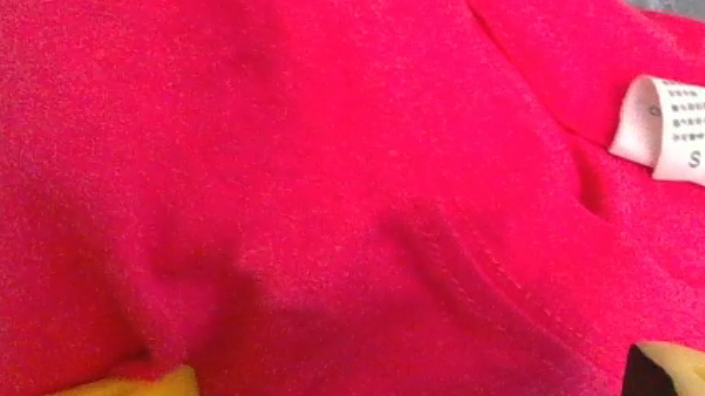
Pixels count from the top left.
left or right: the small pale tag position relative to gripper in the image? Right
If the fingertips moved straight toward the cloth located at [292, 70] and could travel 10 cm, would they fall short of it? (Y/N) N
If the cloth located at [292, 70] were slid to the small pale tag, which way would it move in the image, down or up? Down
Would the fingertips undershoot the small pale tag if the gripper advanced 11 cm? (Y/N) N
